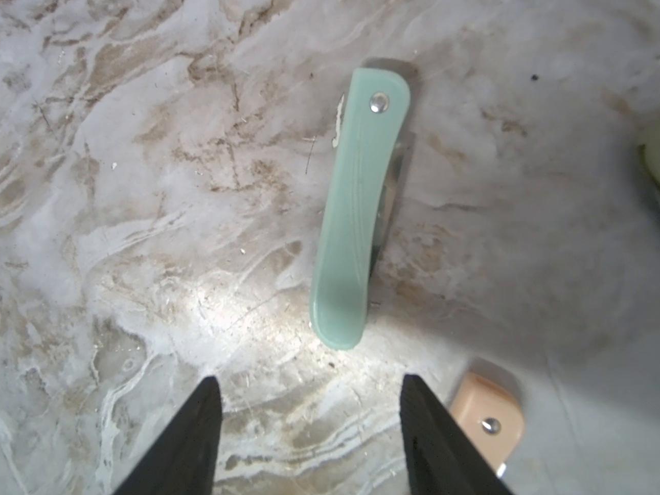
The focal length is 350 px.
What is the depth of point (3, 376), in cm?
19.7
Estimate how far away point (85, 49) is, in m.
0.165
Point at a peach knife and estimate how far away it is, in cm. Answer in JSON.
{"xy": [488, 420], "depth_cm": 11.8}
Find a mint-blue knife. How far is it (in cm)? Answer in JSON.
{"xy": [359, 211], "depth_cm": 13.3}
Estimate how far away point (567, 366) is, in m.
0.116
